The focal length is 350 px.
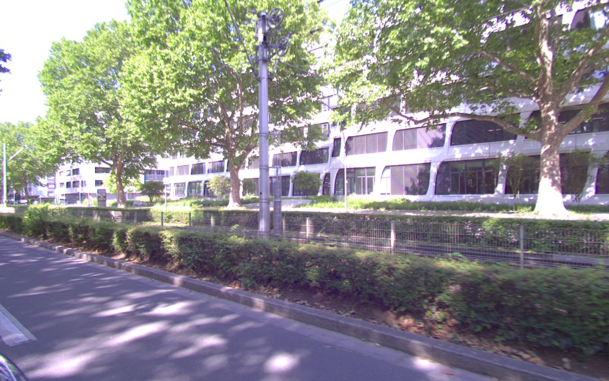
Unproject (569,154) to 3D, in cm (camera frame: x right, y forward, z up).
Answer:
(1712, 2368, 223)

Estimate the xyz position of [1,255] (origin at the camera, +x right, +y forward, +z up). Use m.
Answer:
(-8.51, 9.40, -1.76)

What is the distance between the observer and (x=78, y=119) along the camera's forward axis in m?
44.3

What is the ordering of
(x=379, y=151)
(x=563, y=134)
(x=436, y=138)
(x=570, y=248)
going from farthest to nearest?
(x=379, y=151), (x=436, y=138), (x=563, y=134), (x=570, y=248)

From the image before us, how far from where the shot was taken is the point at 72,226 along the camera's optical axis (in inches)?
429

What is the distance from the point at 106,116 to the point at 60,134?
7.58 m

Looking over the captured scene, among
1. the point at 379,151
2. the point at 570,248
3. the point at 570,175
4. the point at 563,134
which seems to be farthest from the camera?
the point at 379,151

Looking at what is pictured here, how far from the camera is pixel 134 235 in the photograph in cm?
855

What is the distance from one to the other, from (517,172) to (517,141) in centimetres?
574

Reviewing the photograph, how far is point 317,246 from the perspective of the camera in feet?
33.6

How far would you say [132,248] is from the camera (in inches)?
332

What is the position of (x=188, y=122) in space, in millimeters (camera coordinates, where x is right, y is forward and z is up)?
(-11399, 33840, 6423)

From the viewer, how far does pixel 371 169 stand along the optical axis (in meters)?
39.6

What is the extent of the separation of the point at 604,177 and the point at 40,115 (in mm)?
62879

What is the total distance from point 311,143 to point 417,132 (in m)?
10.8

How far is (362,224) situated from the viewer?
12.4m

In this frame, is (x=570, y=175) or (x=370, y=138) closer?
(x=570, y=175)

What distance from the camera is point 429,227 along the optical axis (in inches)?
434

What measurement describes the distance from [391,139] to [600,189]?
55.4 ft

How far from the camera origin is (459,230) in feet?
34.2

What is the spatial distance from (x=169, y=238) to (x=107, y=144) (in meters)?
45.9

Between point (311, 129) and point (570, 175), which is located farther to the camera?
point (311, 129)

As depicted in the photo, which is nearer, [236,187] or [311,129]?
[311,129]
